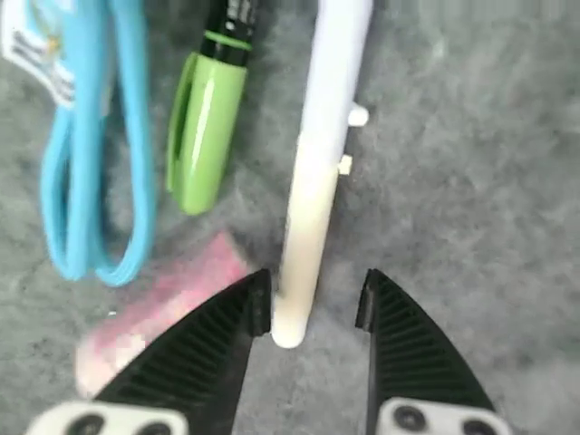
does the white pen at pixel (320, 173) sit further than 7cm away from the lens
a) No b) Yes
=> b)
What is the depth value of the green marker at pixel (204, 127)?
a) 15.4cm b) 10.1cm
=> b)
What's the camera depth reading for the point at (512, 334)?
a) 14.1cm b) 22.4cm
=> a)
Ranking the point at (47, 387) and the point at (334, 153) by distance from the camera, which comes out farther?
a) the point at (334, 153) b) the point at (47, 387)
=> b)
